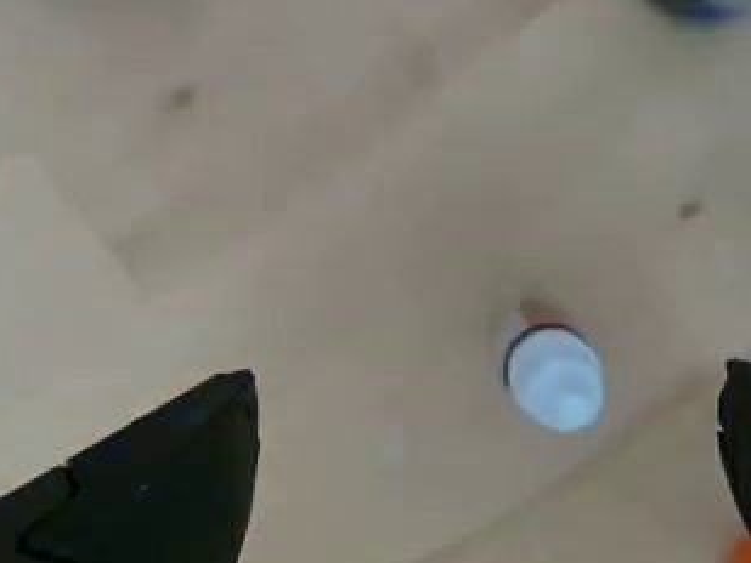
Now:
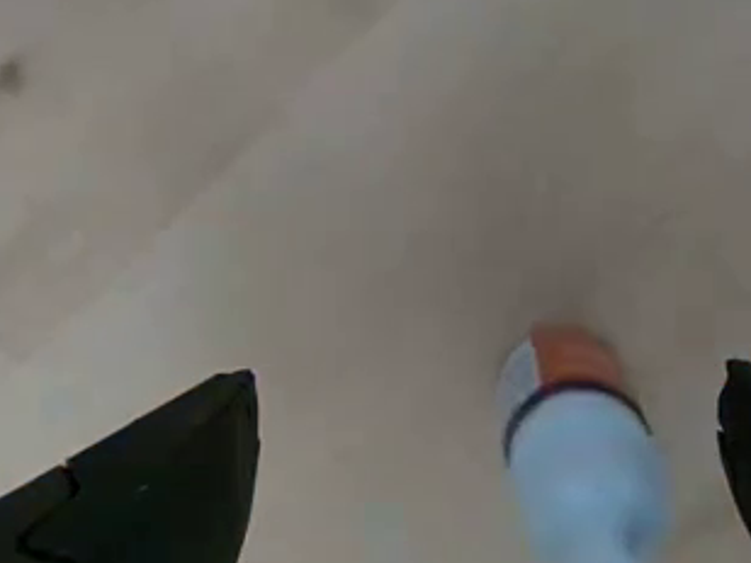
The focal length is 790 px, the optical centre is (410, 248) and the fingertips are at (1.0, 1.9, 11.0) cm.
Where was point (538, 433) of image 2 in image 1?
[525, 357]
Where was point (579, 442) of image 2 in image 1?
[552, 363]
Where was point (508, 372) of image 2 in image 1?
[503, 325]
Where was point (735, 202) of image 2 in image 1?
[651, 231]
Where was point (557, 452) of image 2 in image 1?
[537, 370]
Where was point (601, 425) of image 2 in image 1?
[566, 352]
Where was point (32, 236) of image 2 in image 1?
[175, 211]
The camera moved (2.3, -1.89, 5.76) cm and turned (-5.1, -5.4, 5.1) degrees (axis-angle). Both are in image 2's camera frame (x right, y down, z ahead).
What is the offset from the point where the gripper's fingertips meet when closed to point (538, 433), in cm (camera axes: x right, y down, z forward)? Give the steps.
Match in image 1: (525, 357)
Lens distortion: small
Without the rotation = (525, 357) rotated by (5.1, 5.4, -5.1) degrees = (607, 273)
Shift in y = 273 - 433 = -160 px
Pixels from centre = 273 - 248 = 25 px
Depth = (focal length * move down - pixels from centre * move ahead) / shift = (790 * (-1.89) - 25 * 5.76) / (-160) = (-1493.1 - 144) / (-160) = -1637.1 / (-160) = 10.2 cm
Right of the camera = (x - centre x) * depth / focal length = (538 - 410) * 10.2 / 790 = 1.7 cm
Down from the camera = (y - centre y) * depth / focal length = (433 - 248) * 10.2 / 790 = 2.4 cm
From the fingertips = (right, down, depth) - fingertips = (1.7, 2.4, 10.2) - (1.0, 1.9, 11.0) = (0.7, 0.5, -0.8) cm
Between the fingers? yes
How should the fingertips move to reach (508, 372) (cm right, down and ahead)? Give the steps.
Match in image 1: (503, 325)
Lens distortion: small
Without the rotation = (503, 325) rotated by (5.1, 5.4, -5.1) degrees = (582, 243)
Shift in y = 243 - 372 = -129 px
Pixels from centre = 243 - 248 = -5 px
Depth = (focal length * move down - pixels from centre * move ahead) / shift = (790 * (-1.89) - (-5) * 5.76) / (-129) = (-1493.1 - (-28.8)) / (-129) = -1464.3 / (-129) = 11.4 cm
Right of the camera = (x - centre x) * depth / focal length = (508 - 410) * 11.4 / 790 = 1.4 cm
Down from the camera = (y - centre y) * depth / focal length = (372 - 248) * 11.4 / 790 = 1.8 cm
From the fingertips = (right, down, depth) - fingertips = (1.4, 1.8, 11.4) - (1.0, 1.9, 11.0) = (0.4, -0.1, 0.4) cm
Between the fingers? yes
